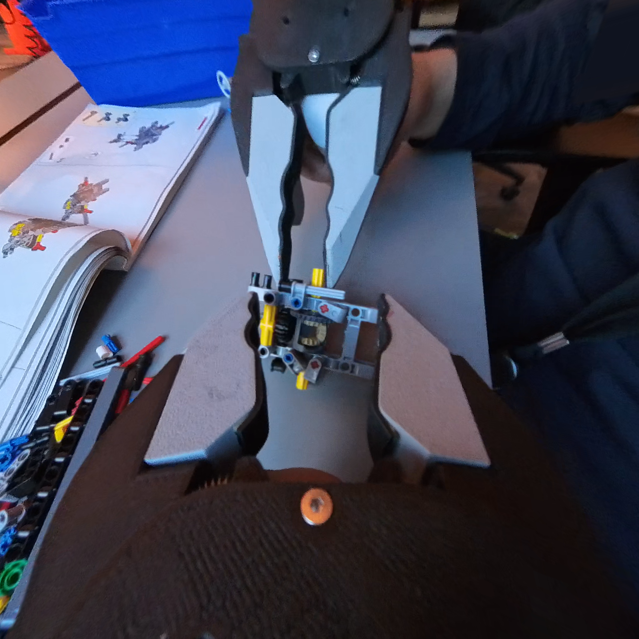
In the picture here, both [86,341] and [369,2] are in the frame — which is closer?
[369,2]

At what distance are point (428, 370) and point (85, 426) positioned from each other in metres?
0.19

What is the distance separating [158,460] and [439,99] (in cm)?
29.9

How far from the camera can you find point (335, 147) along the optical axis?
13.7 centimetres

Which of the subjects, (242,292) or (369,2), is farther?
(242,292)

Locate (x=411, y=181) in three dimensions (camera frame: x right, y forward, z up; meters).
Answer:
(0.090, 0.262, 0.134)

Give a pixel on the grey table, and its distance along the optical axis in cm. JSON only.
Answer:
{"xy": [193, 263], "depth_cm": 22.9}

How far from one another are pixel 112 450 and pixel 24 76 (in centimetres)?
76.2

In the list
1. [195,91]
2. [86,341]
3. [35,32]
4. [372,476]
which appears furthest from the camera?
[35,32]

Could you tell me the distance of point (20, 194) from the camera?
0.28m

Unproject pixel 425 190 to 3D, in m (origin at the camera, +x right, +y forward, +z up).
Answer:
(0.101, 0.255, 0.123)

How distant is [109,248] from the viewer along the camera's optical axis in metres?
0.21

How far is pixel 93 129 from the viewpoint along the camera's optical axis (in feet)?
1.13

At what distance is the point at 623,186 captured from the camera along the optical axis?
0.561 ft

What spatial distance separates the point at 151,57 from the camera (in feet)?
1.09

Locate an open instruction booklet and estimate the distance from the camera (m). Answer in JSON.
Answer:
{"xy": [69, 207], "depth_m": 0.267}

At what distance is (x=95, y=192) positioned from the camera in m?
0.28

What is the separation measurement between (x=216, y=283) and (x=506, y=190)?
1.41 m

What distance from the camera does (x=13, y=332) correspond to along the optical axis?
18.0 centimetres
